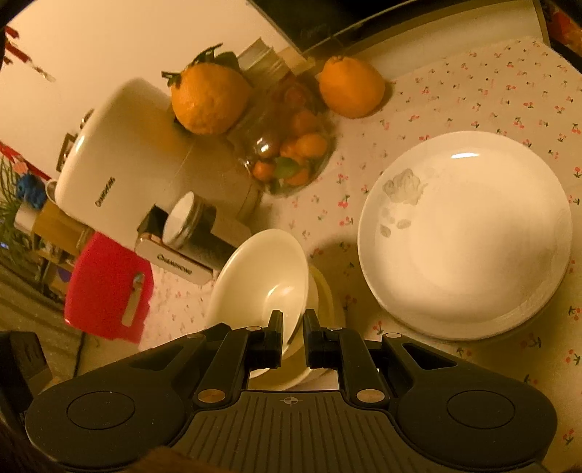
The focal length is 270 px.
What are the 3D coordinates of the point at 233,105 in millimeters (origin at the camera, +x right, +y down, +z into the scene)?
(-66, -166, 272)

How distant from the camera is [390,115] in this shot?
321 millimetres

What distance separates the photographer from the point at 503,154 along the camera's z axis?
16.3 cm

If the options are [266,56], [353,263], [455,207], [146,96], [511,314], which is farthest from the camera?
[266,56]

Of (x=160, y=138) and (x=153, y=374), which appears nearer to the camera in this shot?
(x=153, y=374)

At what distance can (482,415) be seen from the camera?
0.041m

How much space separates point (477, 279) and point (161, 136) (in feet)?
1.236

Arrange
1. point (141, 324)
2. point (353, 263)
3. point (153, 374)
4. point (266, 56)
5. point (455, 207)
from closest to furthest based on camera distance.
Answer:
1. point (153, 374)
2. point (455, 207)
3. point (353, 263)
4. point (266, 56)
5. point (141, 324)

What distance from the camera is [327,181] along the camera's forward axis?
334 mm

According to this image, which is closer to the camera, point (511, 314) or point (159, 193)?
point (511, 314)

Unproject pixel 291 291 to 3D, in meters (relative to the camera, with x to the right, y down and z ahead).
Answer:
(-0.001, 0.029, 0.202)

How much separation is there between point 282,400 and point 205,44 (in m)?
0.586

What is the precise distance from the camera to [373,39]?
318 mm

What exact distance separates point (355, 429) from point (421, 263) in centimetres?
18.3

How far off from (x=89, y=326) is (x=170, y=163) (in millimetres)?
533

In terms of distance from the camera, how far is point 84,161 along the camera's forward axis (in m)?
0.251

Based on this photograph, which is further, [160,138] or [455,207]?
[160,138]

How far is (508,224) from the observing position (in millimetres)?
167

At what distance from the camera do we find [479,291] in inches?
6.40

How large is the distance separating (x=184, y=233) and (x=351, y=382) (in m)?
0.265

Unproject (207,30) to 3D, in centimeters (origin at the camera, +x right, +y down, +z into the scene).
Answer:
(-16.1, -42.0, 36.8)

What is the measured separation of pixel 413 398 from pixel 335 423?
20 millimetres

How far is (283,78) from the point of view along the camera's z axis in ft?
1.153
